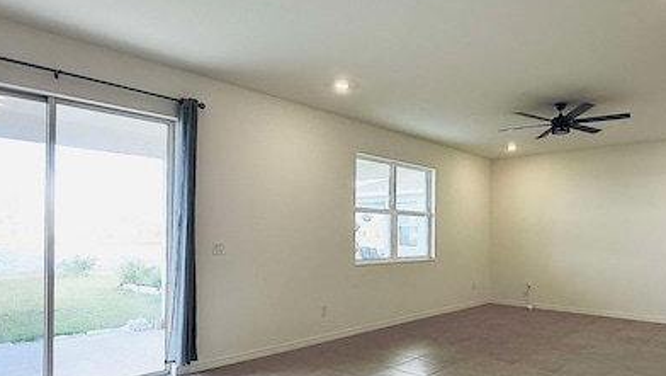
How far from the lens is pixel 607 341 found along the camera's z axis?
15.7ft

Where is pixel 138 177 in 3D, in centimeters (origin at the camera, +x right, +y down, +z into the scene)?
(-170, -6, 448)

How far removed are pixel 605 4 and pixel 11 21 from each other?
4.05 metres

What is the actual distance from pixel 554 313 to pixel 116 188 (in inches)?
246

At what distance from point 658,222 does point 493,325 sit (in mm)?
2960

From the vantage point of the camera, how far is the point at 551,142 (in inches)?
257

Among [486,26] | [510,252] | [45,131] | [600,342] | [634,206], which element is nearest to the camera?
[486,26]

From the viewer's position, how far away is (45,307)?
3.87 metres

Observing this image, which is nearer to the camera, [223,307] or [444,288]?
[223,307]

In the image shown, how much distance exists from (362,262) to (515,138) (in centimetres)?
294

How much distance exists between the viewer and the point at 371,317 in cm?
592

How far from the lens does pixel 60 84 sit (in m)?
3.94

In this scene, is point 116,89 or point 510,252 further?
point 510,252

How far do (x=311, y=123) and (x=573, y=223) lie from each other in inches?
182

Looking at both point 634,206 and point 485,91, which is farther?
point 634,206

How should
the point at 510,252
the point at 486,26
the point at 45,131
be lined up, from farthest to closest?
the point at 510,252 > the point at 45,131 > the point at 486,26

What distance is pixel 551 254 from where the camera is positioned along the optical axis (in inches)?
279

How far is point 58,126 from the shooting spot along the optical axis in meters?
4.08

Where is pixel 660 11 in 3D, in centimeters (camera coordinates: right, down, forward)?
(209, -114, 265)

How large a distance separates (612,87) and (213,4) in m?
3.54

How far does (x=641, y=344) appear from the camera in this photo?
4580mm

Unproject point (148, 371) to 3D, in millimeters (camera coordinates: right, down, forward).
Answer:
(-1623, 1684, 4292)

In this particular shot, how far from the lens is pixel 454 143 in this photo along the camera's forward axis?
7044 mm
